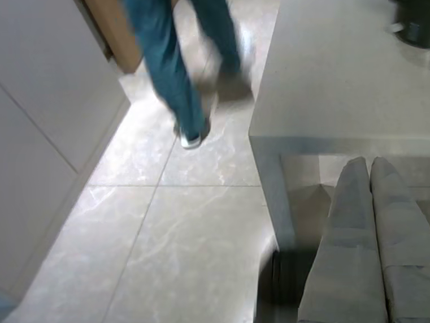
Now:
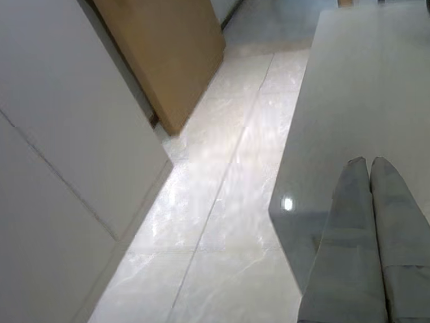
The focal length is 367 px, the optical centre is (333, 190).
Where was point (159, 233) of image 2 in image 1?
[119, 168]
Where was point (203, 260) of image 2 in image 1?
[165, 194]
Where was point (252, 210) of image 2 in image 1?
[212, 150]
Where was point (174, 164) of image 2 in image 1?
[132, 102]
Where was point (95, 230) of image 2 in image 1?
[55, 161]
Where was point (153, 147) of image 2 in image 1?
[112, 84]
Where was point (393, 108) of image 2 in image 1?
[347, 63]
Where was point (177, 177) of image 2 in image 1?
[135, 115]
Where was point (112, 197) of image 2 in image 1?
[70, 130]
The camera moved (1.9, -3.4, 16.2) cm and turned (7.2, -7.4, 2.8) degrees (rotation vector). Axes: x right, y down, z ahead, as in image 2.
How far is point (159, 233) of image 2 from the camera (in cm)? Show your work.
Same point in image 1: (119, 168)
Lens distortion: small
Corrected for the turn = (119, 168) rotated by (-7.2, 7.4, -2.8) degrees = (178, 223)
Disparity in x = 178 − 159 = 19 px
Pixels from centre = 178 − 333 = -155 px
Depth = (focal length × move right − pixels from centre × move ahead) / disparity = (367 × 1.9 − (-155) × 16.2) / 19 = (697.3 − (-2511)) / 19 = 3208.3 / 19 = 168.9 cm
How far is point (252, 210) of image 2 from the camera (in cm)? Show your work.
Same point in image 1: (212, 150)
Lens distortion: small
Corrected for the turn = (212, 150) rotated by (-7.2, 7.4, -2.8) degrees = (263, 201)
Disparity in x = 263 − 252 = 11 px
Pixels from centre = 263 − 333 = -70 px
Depth = (focal length × move right − pixels from centre × move ahead) / disparity = (367 × 1.9 − (-70) × 16.2) / 11 = (697.3 − (-1134)) / 11 = 1831.3 / 11 = 166.5 cm
